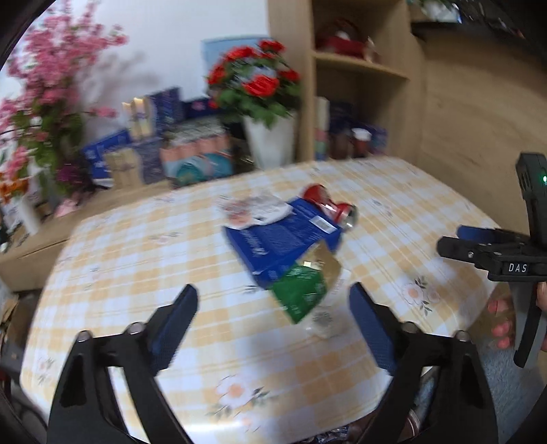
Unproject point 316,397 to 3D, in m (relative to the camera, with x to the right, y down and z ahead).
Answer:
(0.046, 0.175, 0.159)

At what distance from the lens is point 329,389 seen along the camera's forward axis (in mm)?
165

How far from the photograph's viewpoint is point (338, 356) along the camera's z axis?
0.639ft

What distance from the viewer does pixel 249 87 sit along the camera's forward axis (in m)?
0.422

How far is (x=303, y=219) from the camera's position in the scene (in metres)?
0.334

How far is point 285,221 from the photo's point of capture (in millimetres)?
333

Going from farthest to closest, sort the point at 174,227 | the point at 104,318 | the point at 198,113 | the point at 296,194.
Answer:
the point at 198,113 > the point at 296,194 > the point at 174,227 > the point at 104,318

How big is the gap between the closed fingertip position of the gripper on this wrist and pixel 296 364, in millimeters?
133

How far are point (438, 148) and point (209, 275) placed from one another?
901 mm

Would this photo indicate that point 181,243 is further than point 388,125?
No

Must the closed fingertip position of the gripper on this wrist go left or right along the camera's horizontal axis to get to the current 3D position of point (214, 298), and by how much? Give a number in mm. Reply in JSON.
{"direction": "left", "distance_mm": 78}

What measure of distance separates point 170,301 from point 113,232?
0.290 metres

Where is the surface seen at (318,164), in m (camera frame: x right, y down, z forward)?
(0.145, -0.195, 0.621)

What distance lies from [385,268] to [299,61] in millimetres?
587

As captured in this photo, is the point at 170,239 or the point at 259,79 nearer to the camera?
the point at 170,239

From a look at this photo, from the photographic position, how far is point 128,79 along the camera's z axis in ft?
1.827

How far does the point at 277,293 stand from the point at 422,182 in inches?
23.41

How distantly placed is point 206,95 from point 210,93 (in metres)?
0.198

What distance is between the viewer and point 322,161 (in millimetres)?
676

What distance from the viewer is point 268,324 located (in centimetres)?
23.5

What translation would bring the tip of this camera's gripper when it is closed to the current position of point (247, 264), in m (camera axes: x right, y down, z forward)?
(-0.031, 0.013, 0.132)

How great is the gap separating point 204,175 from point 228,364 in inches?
19.61

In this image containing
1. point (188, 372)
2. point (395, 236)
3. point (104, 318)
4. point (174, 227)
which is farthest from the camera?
point (174, 227)

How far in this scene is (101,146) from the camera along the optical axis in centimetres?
60.4

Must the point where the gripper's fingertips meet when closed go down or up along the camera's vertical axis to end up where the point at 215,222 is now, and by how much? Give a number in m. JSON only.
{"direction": "up", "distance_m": 0.044}

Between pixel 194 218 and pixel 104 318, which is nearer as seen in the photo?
pixel 104 318

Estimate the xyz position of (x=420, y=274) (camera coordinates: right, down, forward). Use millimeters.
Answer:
(237, 76, 269)
